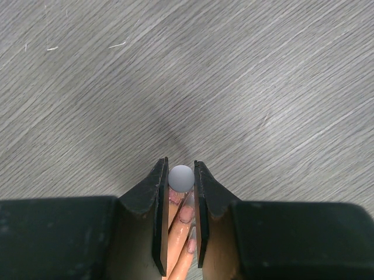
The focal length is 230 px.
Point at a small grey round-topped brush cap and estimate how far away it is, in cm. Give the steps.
Location: (181, 178)
Endpoints: (181, 165), (181, 192)
Span in pixels = 192 - 165 = 27 px
Real span ≈ 1.5 cm
Depth = focal length · real span / span in pixels = 230 · 1.5 / 27 = 12.8 cm
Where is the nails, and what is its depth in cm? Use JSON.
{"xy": [186, 215], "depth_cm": 17.1}
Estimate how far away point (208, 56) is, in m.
0.160
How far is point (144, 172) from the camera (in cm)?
17.7
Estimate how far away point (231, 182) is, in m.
0.176
